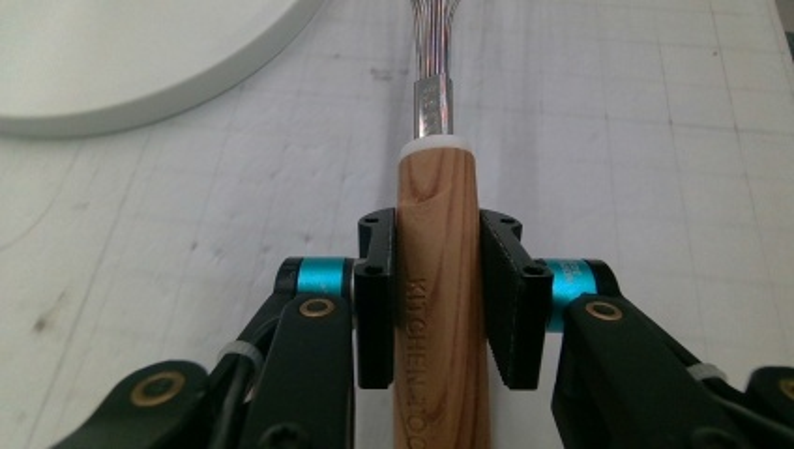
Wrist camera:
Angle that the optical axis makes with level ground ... 69°
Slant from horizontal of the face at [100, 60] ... 1°
